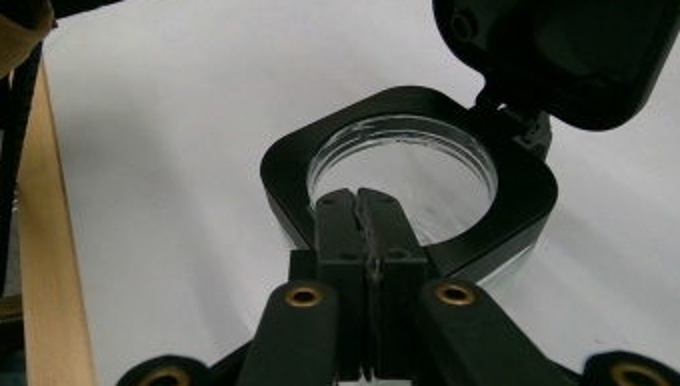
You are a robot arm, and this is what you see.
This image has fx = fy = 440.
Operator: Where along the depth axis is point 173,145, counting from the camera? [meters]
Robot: Approximately 0.280 meters.
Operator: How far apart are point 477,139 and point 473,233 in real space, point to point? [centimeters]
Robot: Approximately 3.9 centimeters.
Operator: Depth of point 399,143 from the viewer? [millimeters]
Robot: Approximately 160 millimeters.
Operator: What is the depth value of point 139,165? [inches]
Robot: Approximately 10.6 inches.
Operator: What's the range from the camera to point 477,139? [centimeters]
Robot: Approximately 14.4 centimeters.
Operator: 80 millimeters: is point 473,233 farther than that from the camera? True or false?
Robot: True.
